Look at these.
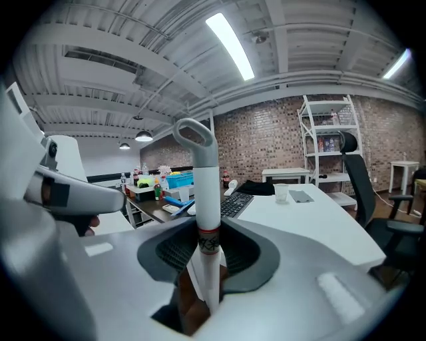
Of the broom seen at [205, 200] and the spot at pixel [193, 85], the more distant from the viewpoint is the spot at pixel [193, 85].
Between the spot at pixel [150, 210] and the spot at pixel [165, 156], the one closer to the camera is the spot at pixel [150, 210].
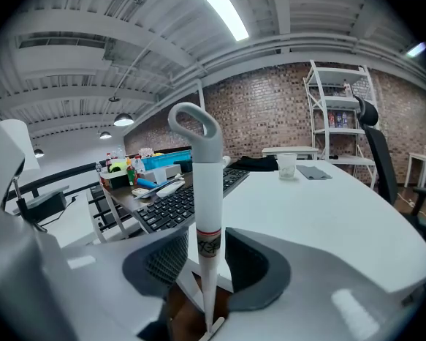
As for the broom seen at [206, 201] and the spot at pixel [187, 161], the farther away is the spot at pixel [187, 161].
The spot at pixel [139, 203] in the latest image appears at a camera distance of 34 cm.
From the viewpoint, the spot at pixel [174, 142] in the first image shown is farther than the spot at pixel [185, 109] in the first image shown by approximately 84 cm.
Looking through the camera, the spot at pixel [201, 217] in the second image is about 9 cm away.
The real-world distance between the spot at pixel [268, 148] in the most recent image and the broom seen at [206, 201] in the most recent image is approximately 207 cm.
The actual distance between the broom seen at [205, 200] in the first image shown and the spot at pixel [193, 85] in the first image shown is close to 265 cm.
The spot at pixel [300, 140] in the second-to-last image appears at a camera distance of 169 cm.
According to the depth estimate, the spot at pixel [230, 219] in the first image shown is 9 cm from the camera.
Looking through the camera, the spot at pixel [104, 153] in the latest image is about 355 cm away.
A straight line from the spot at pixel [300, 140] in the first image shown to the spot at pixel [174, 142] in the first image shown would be 383 cm long.
